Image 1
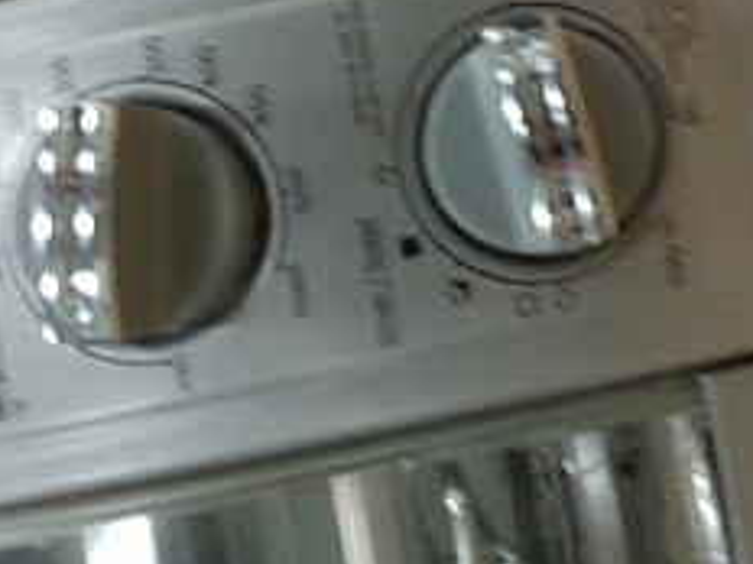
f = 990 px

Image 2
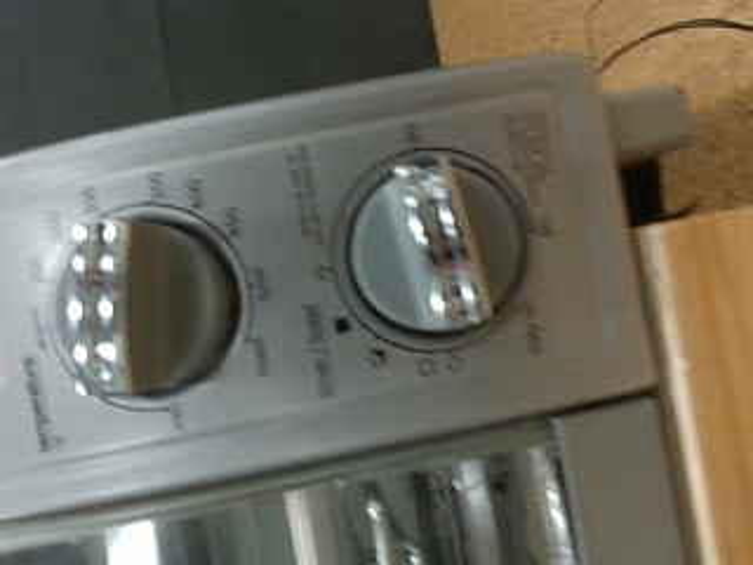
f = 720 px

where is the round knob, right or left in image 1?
Left.

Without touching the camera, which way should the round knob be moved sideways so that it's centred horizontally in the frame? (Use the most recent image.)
Right.

